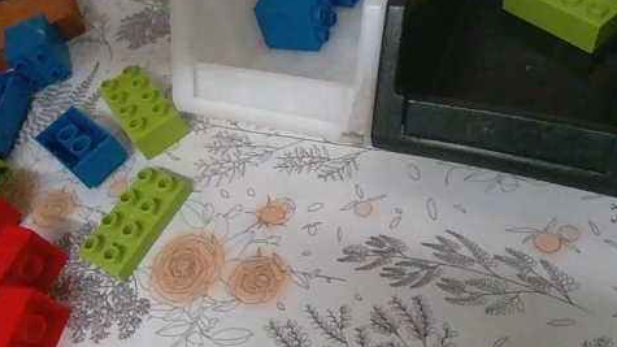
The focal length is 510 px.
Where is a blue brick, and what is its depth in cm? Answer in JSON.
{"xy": [86, 148], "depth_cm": 29.9}
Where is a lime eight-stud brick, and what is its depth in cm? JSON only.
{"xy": [565, 1], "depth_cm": 27.9}
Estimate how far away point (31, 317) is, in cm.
24.4
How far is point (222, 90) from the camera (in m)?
0.278
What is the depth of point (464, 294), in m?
0.230
